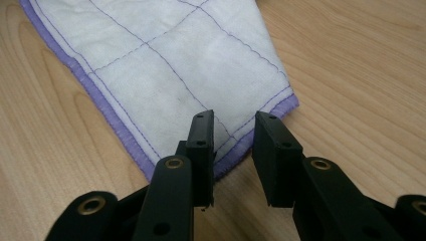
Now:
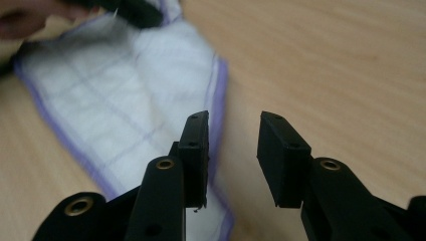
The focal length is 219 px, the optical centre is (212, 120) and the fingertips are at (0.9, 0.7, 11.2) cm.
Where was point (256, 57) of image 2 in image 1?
[274, 14]
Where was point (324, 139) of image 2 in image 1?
[350, 113]
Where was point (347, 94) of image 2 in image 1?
[382, 66]
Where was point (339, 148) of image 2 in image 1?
[366, 123]
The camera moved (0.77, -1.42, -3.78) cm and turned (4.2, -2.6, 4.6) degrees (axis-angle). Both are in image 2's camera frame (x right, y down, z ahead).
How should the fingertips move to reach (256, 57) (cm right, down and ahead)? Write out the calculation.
In image 1: (274, 14)
Lens distortion: small
Corrected for the turn = (274, 14) rotated by (-4.2, 2.6, -4.6) degrees = (275, 27)
Parallax in y = 27 − 57 = -30 px
Pixels from centre = 27 − 120 = -93 px
Depth = (focal length × move down − pixels from centre × move ahead) / parallax = (219 × (-1.42) − (-93) × (-3.78)) / (-30) = (-310.98 − 351.54) / (-30) = -662.52 / (-30) = 22.1 cm
Right of the camera = (x − centre x) × depth / focal length = (256 − 212) × 22.1 / 219 = 4.4 cm
Down from the camera = (y − centre y) × depth / focal length = (57 − 120) × 22.1 / 219 = -6.4 cm
Offset = (right, down, depth) − fingertips = (4.4, -6.4, 22.1) − (0.9, 0.7, 11.2) = (3.5, -7.1, 10.9) cm
Between the fingers? no
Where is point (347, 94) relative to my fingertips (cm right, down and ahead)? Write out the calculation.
In image 1: (382, 66)
Lens distortion: small
Corrected for the turn = (382, 66) rotated by (-4.2, 2.6, -4.6) degrees = (391, 67)
Parallax in x = 391 − 347 = 44 px
Pixels from centre = 391 − 212 = 179 px
Depth = (focal length × move right − pixels from centre × move ahead) / parallax = (219 × 0.77 − 179 × (-3.78)) / 44 = (168.63 − (-676.62)) / 44 = 845.25 / 44 = 19.2 cm
Right of the camera = (x − centre x) × depth / focal length = (347 − 212) × 19.2 / 219 = 11.8 cm
Down from the camera = (y − centre y) × depth / focal length = (94 − 120) × 19.2 / 219 = -2.3 cm
Offset = (right, down, depth) − fingertips = (11.8, -2.3, 19.2) − (0.9, 0.7, 11.2) = (10.9, -3.0, 8.0) cm
Between the fingers? no
